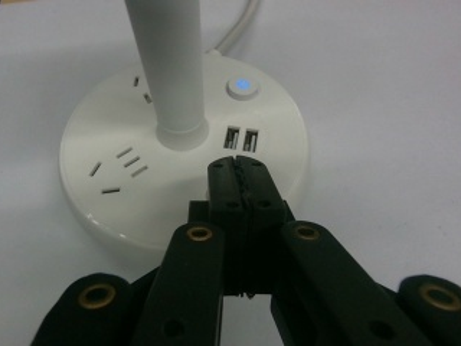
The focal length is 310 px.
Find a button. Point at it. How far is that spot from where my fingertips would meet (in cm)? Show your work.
Where the fingertips would meet: at (231, 193), depth ≈ 11.4 cm
Button: at (241, 87), depth ≈ 15.6 cm
Forward = object depth - fingertip depth = 15.6 - 11.4 = 4.2 cm
Right of the fingertips ≈ 0.9 cm
Down from the fingertips ≈ -5.0 cm
Straight-line distance = sqrt(forward^2 + right^2 + down^2) = sqrt(4.2^2 + 0.9^2 + (-5.0)^2) = 6.6 cm
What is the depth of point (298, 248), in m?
0.068
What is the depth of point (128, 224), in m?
0.123
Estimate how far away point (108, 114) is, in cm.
15.3
